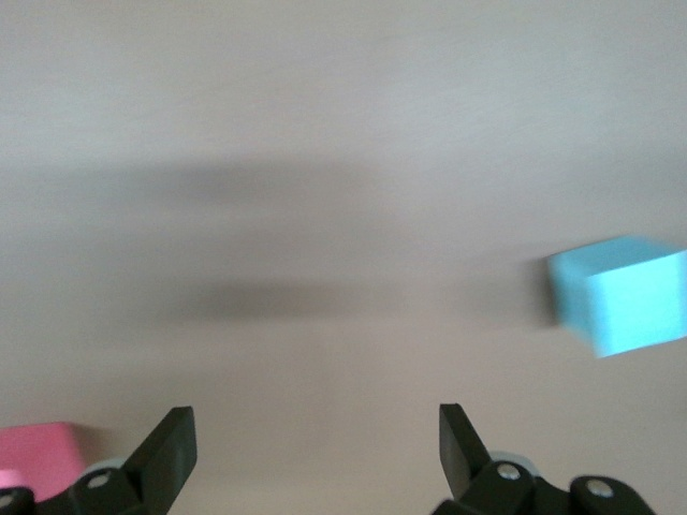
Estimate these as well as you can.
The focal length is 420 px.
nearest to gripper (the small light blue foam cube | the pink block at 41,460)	the small light blue foam cube
